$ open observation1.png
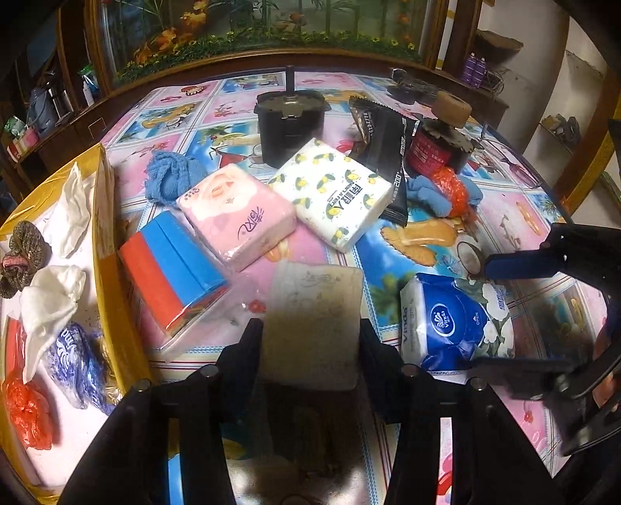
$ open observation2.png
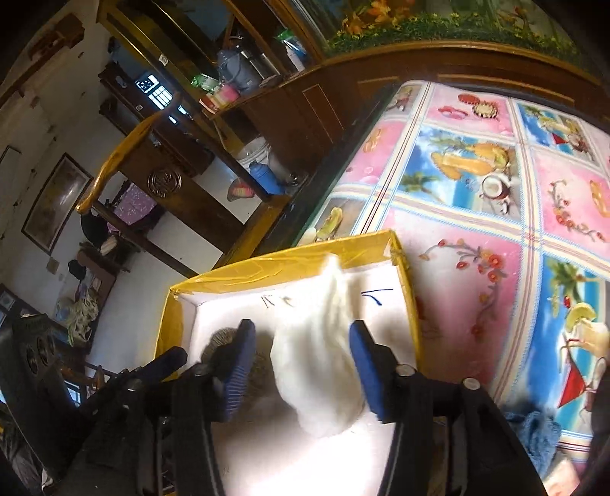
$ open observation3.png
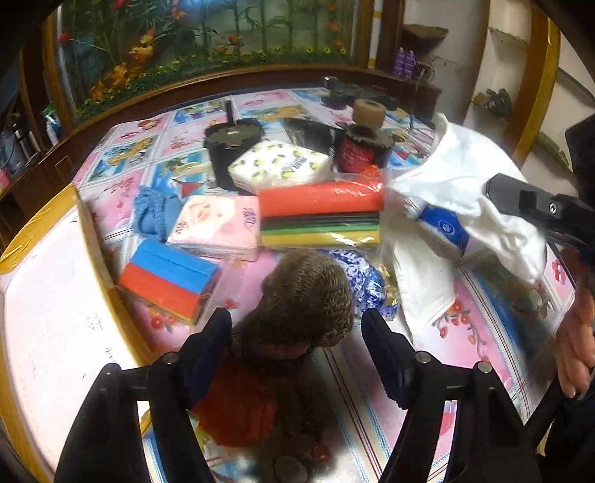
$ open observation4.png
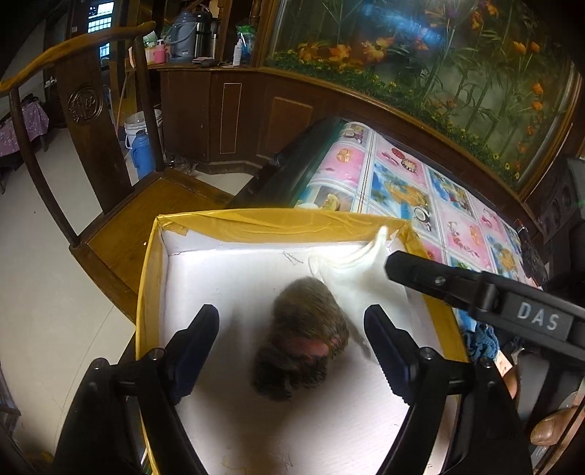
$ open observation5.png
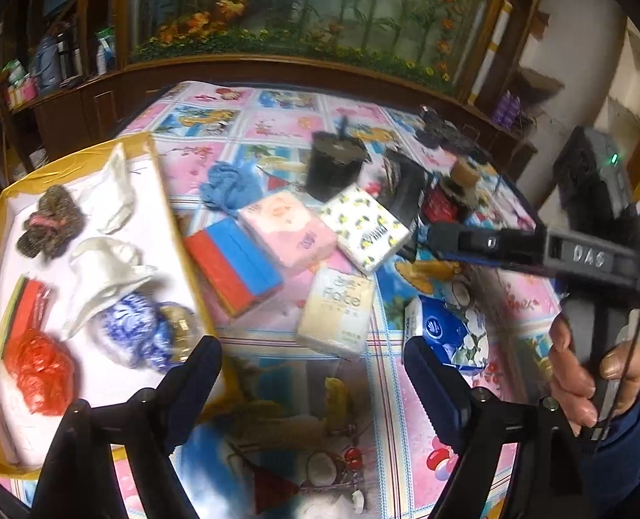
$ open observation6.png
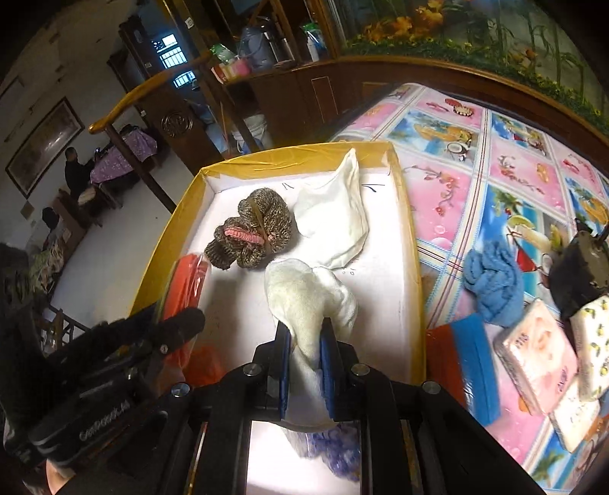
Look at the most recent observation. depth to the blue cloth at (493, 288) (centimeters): 12.2
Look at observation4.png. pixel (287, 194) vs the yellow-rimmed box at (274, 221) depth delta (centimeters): 9.2
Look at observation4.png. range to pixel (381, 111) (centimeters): 92.7
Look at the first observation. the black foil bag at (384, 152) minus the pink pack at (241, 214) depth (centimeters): 2.9
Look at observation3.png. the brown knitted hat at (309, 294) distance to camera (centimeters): 9.7
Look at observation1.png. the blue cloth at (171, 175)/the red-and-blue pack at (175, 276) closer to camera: red-and-blue pack
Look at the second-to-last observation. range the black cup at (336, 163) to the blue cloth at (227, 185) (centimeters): 10.7
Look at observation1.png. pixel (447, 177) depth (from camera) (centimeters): 16.5
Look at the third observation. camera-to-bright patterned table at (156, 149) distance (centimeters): 31.3
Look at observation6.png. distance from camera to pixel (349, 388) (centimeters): 7.2
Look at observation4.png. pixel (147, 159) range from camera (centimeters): 115.1
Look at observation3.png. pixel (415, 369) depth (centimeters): 6.2
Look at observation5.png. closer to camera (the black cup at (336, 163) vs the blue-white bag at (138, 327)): blue-white bag
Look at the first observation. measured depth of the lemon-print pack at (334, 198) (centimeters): 14.4
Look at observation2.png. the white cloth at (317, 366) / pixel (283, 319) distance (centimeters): 6.5
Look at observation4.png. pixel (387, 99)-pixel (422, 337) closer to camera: pixel (422, 337)
